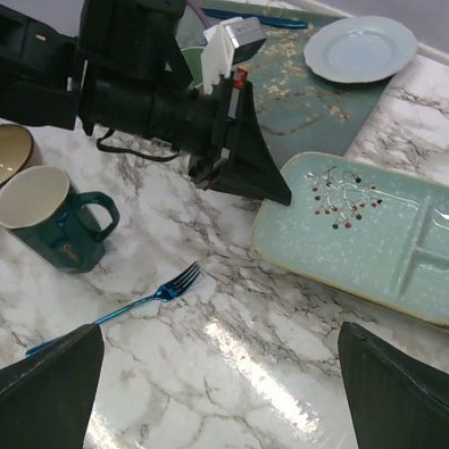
1. Should the camera pan left to bring the plate seen at column 407, row 243 to the centre of the shot?
no
2. If this image were displayed mirrored, would the dark mug show up on the left or right half?
right
